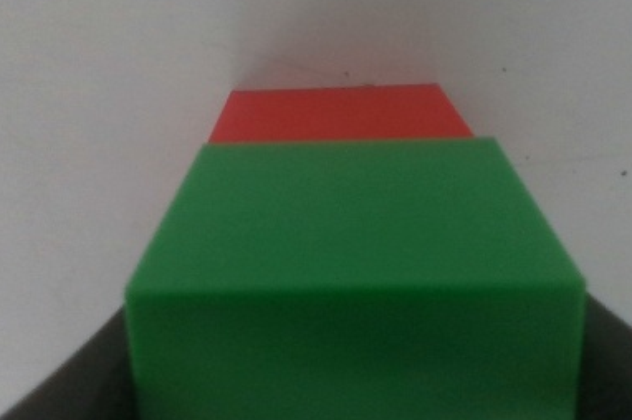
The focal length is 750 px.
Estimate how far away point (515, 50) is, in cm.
16.7
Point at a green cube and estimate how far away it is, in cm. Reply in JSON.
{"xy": [354, 296], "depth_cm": 9.0}
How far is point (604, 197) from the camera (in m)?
0.177
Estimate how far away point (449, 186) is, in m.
0.121
